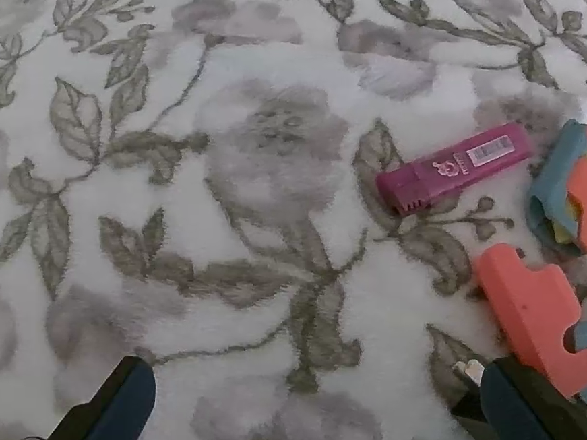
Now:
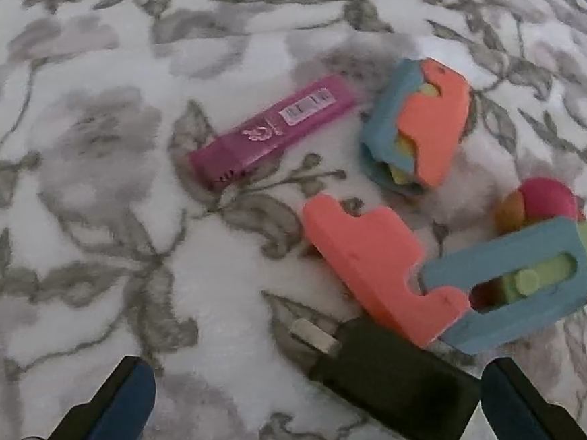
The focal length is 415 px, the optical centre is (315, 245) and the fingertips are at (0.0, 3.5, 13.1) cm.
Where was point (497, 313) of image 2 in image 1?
out of view
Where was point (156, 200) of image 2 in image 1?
[337, 214]
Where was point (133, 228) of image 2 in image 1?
[310, 237]
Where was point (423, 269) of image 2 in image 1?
[575, 329]
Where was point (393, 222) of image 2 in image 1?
[561, 281]
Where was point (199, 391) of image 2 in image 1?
[350, 413]
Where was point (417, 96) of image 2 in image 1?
[584, 161]
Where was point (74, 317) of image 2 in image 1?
[231, 318]
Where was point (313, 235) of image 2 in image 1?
[486, 279]
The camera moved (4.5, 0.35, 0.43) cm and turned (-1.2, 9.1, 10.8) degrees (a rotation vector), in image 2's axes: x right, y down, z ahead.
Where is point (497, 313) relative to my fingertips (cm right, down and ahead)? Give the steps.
In image 1: out of view, so can't triangulate
Depth ≈ 14.2 cm
Right of the camera ≈ 6.7 cm
Down from the camera ≈ 2.5 cm
From the fingertips = (right, down, depth) - fingertips = (6.7, 2.5, 14.2) - (0.0, 3.5, 13.1) = (6.7, -1.0, 1.1) cm
Between the fingers? no
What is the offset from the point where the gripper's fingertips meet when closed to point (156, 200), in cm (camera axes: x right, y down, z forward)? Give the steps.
In image 1: (337, 214)
Lens distortion: too large to triangulate
Depth ≈ 16.0 cm
Right of the camera ≈ -6.5 cm
Down from the camera ≈ -1.9 cm
From the fingertips = (right, down, depth) - fingertips = (-6.5, -1.9, 16.0) - (0.0, 3.5, 13.1) = (-6.5, -5.4, 2.9) cm
Between the fingers? no
